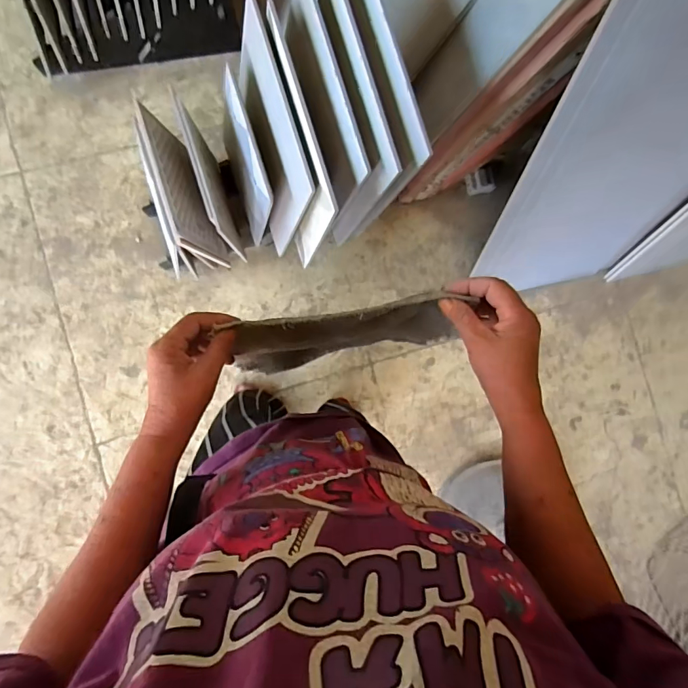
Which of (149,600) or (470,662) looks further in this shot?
(149,600)

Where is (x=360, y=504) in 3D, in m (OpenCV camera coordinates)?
(0.011, 0.108, 0.294)

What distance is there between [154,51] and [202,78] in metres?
0.151

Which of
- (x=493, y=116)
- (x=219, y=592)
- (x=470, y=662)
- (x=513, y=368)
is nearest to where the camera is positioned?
(x=470, y=662)

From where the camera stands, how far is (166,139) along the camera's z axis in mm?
1019

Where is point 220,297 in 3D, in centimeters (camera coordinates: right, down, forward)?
(-38.5, -14.4, 136.1)

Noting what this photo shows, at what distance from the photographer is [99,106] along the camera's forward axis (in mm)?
1345

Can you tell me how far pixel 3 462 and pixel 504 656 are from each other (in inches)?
63.43

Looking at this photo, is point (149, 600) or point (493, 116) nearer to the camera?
point (149, 600)

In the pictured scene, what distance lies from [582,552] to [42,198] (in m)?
1.605

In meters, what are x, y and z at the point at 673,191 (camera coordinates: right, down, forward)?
(0.893, -0.412, 1.181)

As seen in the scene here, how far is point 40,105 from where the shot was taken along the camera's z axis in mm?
1321

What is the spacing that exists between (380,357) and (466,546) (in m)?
1.153

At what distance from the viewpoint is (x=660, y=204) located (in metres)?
1.218

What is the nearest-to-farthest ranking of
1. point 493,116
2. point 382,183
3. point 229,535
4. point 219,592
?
1. point 219,592
2. point 229,535
3. point 382,183
4. point 493,116

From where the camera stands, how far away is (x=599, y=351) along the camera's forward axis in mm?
1515

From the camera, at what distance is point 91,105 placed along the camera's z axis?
1.346m

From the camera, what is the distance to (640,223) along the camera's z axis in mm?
1285

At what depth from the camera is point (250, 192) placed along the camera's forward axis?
105.7cm

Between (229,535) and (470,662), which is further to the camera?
(229,535)

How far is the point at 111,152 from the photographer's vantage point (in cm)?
134.2

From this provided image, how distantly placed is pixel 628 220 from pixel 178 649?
1.522m

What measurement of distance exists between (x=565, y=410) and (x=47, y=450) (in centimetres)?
166.9
